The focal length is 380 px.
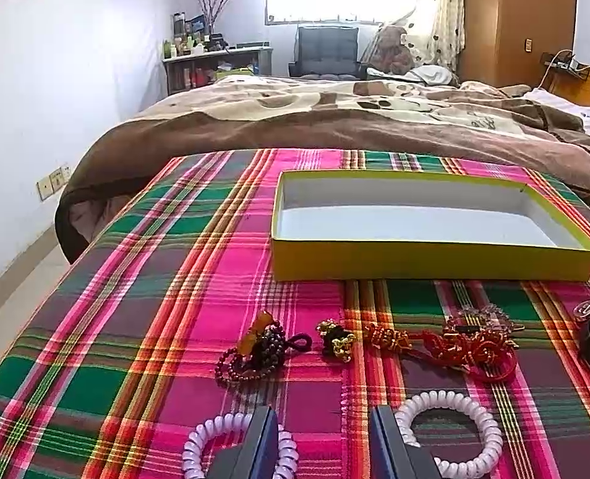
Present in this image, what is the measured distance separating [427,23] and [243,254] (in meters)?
3.012

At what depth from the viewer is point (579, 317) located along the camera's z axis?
20.6 centimetres

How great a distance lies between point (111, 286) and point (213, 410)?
0.156 metres

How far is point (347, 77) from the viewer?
8.222 ft

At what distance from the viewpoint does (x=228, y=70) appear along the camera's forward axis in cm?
261.6

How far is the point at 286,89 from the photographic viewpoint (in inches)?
57.47

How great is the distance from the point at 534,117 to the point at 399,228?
1331mm

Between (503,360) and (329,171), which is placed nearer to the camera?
(503,360)

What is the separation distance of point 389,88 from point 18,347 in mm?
1579

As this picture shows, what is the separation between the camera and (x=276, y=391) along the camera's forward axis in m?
0.187

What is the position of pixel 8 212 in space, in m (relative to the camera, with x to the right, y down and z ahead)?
(-1.146, -0.178, 1.214)

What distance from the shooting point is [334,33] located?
263.2cm

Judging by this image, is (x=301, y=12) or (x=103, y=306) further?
(x=301, y=12)

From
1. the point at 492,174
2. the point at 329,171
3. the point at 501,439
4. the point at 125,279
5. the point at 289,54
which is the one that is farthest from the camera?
the point at 289,54

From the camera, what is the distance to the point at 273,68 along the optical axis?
285.7 cm

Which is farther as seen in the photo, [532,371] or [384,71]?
[384,71]

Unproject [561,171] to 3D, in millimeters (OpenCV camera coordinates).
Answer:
(667, -212, 795)

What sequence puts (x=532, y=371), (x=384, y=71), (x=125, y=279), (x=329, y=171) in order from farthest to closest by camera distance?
(x=384, y=71), (x=329, y=171), (x=125, y=279), (x=532, y=371)

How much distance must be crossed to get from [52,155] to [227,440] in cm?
178.1

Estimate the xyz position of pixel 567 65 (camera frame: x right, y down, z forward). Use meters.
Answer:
(1.514, -1.131, 1.636)

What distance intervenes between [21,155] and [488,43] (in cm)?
261.9

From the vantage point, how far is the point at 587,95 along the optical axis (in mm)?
1568

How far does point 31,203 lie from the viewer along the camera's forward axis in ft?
4.440
